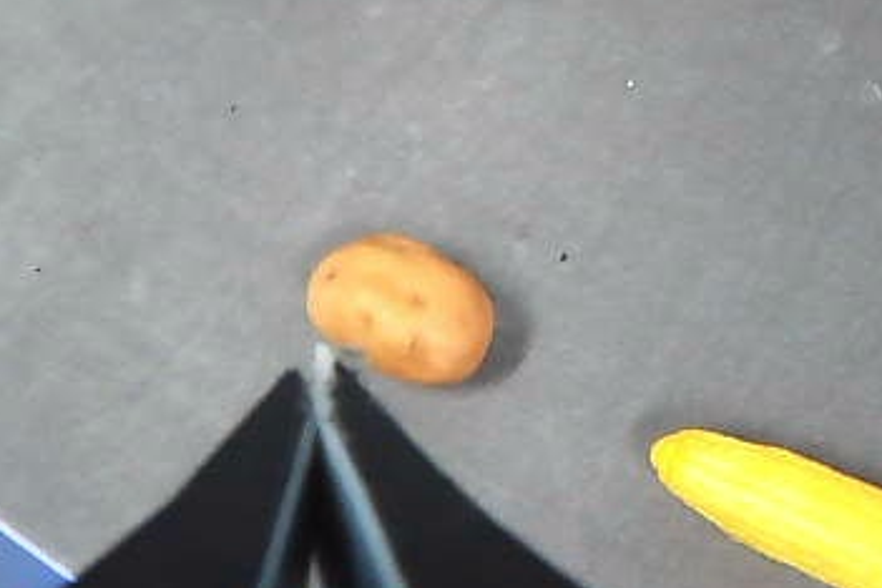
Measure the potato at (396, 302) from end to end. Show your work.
Real size ≈ 8.6 cm
Opposite edges: (323, 259), (483, 354)
Apparent size = √((483 - 323)² + (354 - 259)²) = 186 px
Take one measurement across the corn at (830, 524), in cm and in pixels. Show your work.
Real size ≈ 4.1 cm
Opposite edges: (808, 575), (851, 479)
Apparent size = √((851 - 808)² + (575 - 479)²) = 105 px
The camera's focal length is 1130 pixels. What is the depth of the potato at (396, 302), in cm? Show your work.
Distance from the camera = focal length × real size / apparent size = 1130 × 8.6 / 186 = 52.2 cm
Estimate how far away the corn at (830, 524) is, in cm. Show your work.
Distance from the camera = focal length × real size / apparent size = 1130 × 4.1 / 105 = 44.1 cm
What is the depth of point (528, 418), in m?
0.522
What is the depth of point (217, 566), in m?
0.085
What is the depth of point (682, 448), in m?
0.472
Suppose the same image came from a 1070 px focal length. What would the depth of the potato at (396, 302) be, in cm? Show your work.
Distance from the camera = focal length × real size / apparent size = 1070 × 8.6 / 186 = 49.5 cm
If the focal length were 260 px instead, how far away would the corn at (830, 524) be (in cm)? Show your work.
Distance from the camera = focal length × real size / apparent size = 260 × 4.1 / 105 = 10.2 cm
